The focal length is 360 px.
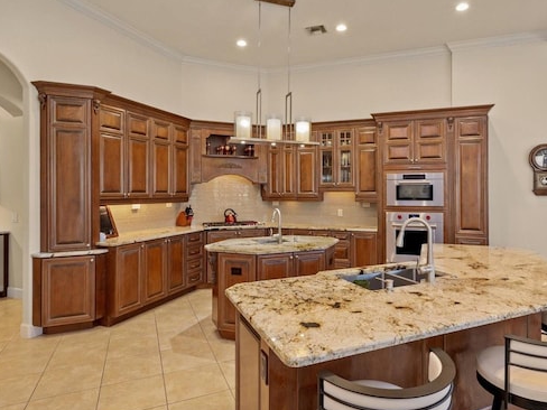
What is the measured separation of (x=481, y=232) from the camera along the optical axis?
4534 mm

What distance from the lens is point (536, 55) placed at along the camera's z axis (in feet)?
15.0

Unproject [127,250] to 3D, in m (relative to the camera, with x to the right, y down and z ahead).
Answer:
(-1.70, 0.53, 4.39)

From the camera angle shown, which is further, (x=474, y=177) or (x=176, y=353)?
(x=474, y=177)

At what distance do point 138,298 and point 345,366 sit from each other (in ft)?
11.3

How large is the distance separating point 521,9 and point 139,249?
539cm

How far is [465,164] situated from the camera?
459 cm

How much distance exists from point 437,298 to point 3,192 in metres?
6.01

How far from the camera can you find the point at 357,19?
4.46 metres

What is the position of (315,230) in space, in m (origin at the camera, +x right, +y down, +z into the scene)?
(0.67, 0.39, 5.61)

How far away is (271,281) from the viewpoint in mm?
2372

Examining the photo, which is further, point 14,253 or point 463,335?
point 14,253

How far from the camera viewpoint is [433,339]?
1.97 meters

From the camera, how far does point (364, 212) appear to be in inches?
232

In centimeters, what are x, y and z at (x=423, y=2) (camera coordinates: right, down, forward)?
(172, -232, 399)

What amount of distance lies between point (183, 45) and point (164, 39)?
0.29m

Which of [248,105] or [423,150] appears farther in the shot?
[248,105]

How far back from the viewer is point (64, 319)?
4057 mm

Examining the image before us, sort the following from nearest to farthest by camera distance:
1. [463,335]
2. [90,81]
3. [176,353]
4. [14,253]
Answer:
[463,335]
[176,353]
[90,81]
[14,253]

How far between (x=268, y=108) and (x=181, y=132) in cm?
165

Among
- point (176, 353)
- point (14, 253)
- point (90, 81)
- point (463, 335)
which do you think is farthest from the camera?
point (14, 253)

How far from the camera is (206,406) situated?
8.83 feet

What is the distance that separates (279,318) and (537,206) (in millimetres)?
4599
